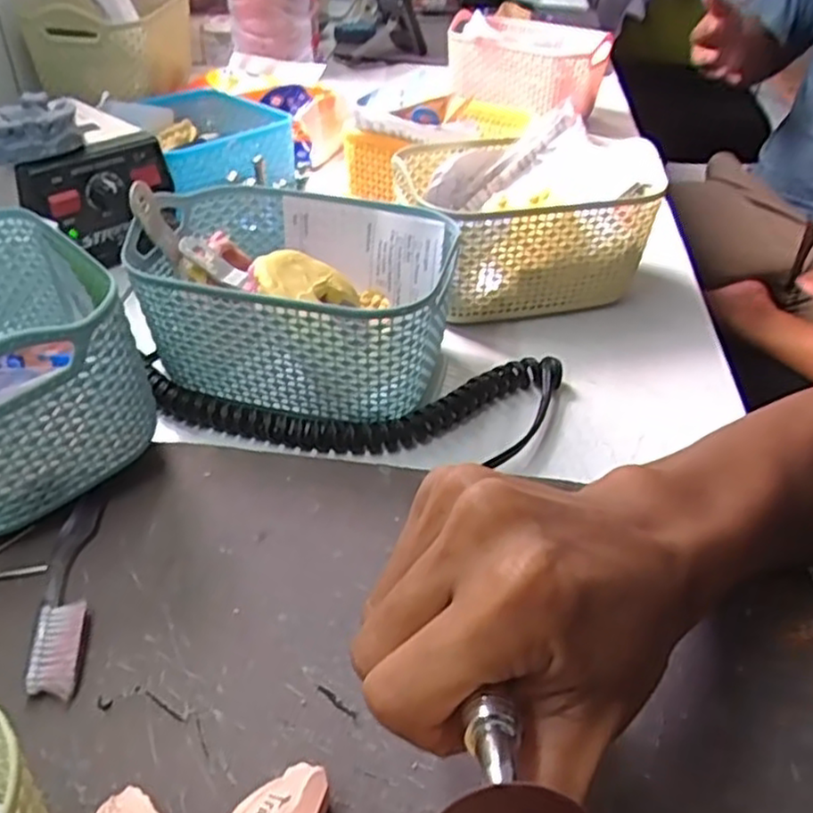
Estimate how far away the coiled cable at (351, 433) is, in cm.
39.0
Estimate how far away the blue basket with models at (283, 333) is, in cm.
40.5
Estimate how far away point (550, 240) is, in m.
0.448
